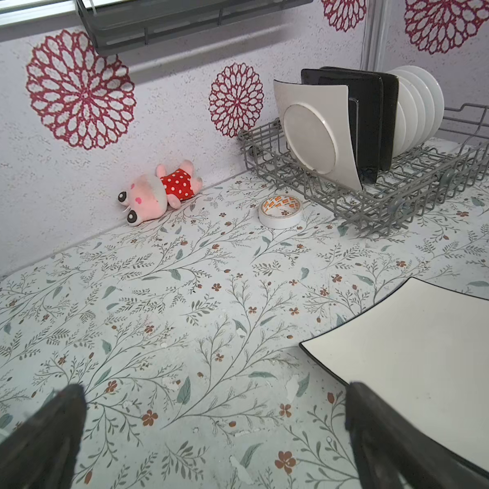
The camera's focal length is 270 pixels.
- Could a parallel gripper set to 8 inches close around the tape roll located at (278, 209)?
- Yep.
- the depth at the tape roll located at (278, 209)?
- About 0.585 meters.
